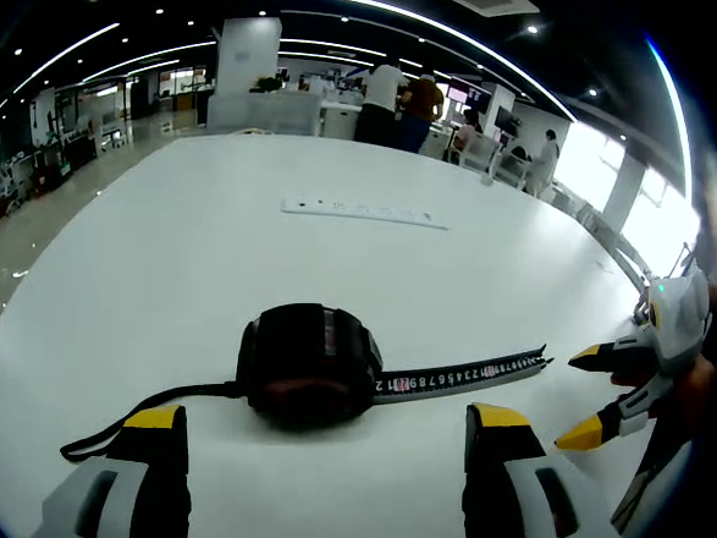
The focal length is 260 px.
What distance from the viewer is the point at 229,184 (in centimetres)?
42.2

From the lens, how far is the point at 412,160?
2.743 feet

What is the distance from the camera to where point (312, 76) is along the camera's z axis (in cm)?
469.9

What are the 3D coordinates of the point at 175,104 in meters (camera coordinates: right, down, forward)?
(-3.925, -3.760, 3.783)

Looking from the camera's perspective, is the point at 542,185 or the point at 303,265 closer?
the point at 303,265

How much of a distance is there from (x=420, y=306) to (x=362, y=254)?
0.331 ft

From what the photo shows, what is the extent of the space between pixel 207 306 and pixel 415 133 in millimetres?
3008

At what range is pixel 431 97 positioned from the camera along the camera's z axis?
2391mm

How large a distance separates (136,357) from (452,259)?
414 millimetres

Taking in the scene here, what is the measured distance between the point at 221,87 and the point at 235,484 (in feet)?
16.628

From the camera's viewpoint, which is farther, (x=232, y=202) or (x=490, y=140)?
(x=490, y=140)

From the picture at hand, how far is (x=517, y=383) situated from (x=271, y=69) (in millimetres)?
4986

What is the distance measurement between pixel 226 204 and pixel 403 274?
0.288 metres

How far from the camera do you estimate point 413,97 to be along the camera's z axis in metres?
2.445

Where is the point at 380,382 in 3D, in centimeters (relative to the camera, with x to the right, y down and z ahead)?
(1.9, 9.0, 19.2)

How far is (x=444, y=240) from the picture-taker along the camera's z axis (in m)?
0.420

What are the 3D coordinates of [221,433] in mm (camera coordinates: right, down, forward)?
(-95, 115, 136)

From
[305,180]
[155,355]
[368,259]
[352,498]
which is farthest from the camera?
[305,180]

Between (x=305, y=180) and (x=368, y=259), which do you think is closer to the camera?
(x=368, y=259)

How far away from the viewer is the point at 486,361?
0.734 feet

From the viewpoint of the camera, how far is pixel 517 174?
322.7cm

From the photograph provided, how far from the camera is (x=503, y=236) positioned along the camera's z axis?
1.711ft

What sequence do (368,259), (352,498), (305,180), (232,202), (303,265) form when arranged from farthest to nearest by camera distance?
1. (305,180)
2. (232,202)
3. (368,259)
4. (303,265)
5. (352,498)
